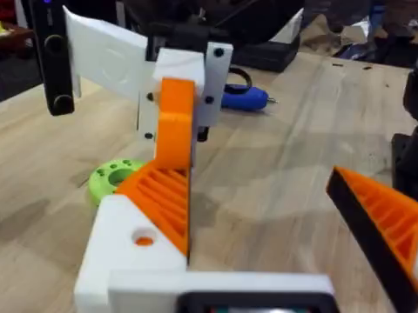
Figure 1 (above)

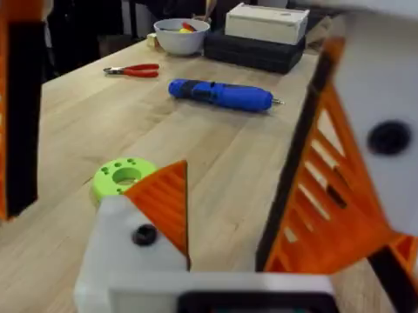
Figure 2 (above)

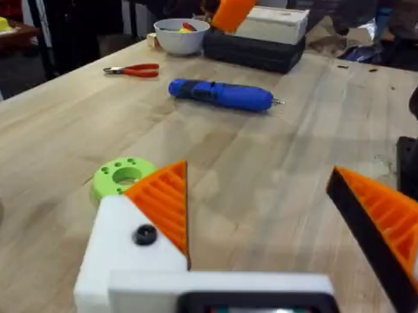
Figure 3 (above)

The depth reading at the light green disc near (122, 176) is 16.8 inches.
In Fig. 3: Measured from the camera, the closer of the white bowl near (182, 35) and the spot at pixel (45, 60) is the white bowl near (182, 35).
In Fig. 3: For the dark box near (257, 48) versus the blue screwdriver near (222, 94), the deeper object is the dark box.
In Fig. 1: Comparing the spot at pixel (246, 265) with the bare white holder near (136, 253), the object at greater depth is the spot at pixel (246, 265).
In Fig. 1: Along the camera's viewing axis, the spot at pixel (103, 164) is 18.3 inches out.
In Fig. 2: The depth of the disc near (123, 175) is 16.9 inches.
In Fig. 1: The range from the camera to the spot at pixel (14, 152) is 18.8 inches.
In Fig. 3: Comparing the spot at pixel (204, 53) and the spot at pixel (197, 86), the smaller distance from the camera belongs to the spot at pixel (197, 86).
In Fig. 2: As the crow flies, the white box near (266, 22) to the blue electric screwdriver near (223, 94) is 11.8 inches.
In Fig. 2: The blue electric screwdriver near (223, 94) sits 24.0 inches from the camera.
